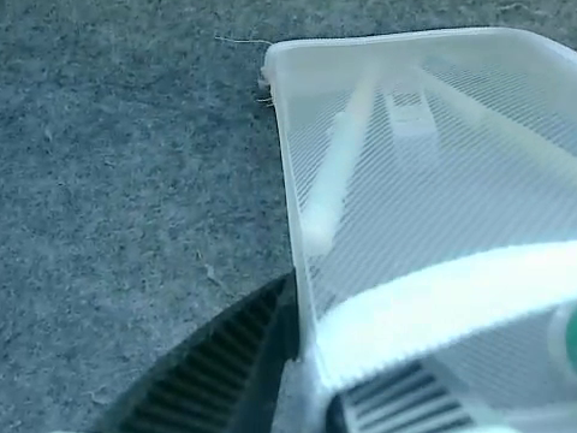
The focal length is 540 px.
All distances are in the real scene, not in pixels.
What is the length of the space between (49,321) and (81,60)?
0.444 ft

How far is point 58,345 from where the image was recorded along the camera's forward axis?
276 millimetres

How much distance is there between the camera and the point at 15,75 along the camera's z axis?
29.5cm

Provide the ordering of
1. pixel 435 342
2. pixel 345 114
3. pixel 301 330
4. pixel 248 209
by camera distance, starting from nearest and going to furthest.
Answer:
pixel 435 342, pixel 301 330, pixel 345 114, pixel 248 209

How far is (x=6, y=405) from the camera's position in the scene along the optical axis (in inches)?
10.84

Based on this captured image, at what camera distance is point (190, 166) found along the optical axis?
0.279 m

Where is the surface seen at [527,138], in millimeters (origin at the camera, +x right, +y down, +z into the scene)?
(108, -35, 242)

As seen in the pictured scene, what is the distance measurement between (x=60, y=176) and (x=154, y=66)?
74mm

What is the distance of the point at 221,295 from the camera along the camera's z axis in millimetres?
270

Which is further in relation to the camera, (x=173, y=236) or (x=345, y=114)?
(x=173, y=236)

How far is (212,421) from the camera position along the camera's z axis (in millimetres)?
90

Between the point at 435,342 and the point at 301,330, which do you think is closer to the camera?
the point at 435,342

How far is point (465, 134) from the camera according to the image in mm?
243

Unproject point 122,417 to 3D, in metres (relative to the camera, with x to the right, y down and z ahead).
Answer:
(-0.026, 0.032, 0.089)

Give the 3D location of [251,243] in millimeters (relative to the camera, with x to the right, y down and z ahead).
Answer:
(-18, 13, 272)

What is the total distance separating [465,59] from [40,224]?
0.750 ft

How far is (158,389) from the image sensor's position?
0.096 meters

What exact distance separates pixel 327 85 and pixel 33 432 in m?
0.220

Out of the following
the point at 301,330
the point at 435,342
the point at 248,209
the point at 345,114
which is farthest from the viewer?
the point at 248,209

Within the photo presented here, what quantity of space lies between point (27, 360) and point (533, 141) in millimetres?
264

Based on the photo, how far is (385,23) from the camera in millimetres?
276

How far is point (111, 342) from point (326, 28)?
0.191 metres

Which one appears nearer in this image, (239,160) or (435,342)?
(435,342)
